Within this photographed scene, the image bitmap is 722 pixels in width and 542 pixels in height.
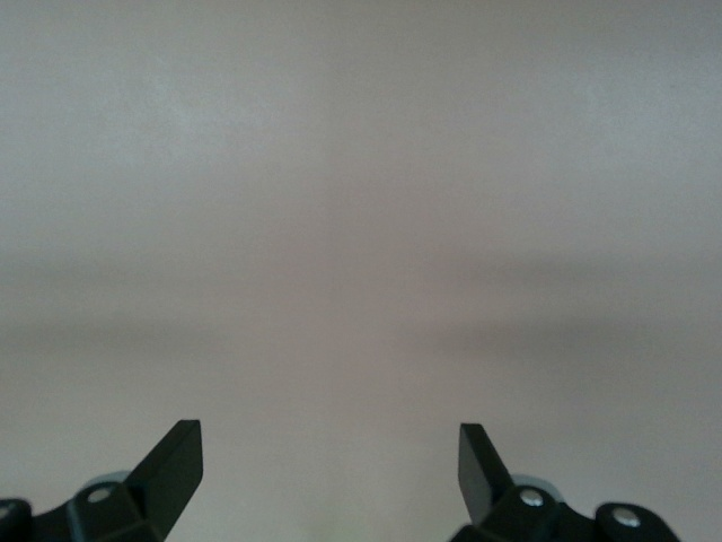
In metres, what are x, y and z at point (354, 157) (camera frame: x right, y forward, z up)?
(-0.010, 0.503, 0.133)

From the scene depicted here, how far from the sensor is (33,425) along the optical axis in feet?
1.92

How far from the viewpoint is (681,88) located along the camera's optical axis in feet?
1.57

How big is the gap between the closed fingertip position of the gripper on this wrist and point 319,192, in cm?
38.1

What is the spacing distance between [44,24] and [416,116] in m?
0.42

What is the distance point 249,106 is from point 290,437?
0.42 metres

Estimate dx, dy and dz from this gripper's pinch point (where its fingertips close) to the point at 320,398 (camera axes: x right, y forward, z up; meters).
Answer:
(-0.045, 0.399, -0.102)

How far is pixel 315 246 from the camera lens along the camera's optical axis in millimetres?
524

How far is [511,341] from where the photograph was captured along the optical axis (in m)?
0.54

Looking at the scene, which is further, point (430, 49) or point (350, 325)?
point (350, 325)

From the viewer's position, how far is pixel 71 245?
1.743ft

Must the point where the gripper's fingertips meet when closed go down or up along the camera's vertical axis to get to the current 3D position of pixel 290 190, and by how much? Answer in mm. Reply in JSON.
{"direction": "up", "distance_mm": 156}

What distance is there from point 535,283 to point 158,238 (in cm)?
45.9

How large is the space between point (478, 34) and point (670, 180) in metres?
0.28

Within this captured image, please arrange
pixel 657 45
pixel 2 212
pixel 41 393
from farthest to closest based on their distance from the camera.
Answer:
pixel 41 393 > pixel 2 212 > pixel 657 45

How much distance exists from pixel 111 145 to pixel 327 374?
0.38 m

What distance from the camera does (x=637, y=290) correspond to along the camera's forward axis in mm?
524

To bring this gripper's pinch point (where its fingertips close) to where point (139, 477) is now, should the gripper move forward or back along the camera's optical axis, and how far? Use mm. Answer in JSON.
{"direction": "back", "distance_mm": 50}

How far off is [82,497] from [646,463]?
0.66 m

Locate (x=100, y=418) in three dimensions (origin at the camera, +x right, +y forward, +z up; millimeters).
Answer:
(-352, 579, -195)

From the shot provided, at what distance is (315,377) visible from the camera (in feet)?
1.83

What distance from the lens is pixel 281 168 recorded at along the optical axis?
50.6 cm

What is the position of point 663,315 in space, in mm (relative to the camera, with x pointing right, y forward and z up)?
(366, 528, -52)

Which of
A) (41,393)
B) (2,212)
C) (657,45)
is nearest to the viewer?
(657,45)

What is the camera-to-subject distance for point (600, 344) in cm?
53.8

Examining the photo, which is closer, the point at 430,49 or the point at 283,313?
the point at 430,49
